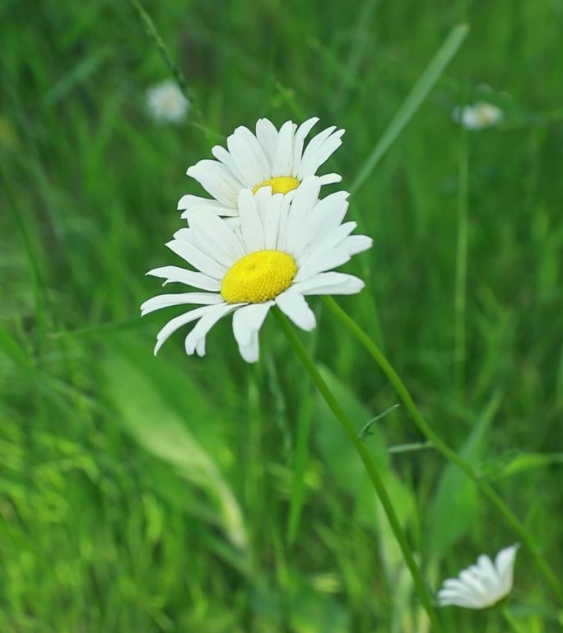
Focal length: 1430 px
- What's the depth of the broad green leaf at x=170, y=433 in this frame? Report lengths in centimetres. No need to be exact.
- The depth is 46 centimetres.
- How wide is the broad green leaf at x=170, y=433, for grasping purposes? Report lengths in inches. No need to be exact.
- It measures about 1 inch.
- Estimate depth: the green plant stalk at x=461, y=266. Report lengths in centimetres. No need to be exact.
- That's 43 centimetres.
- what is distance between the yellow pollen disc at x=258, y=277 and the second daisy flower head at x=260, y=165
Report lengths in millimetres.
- roughly 41 millimetres
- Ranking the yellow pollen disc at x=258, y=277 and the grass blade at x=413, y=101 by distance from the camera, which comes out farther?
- That would be the grass blade.
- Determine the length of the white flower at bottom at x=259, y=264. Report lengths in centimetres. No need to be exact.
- Maybe 5 centimetres.
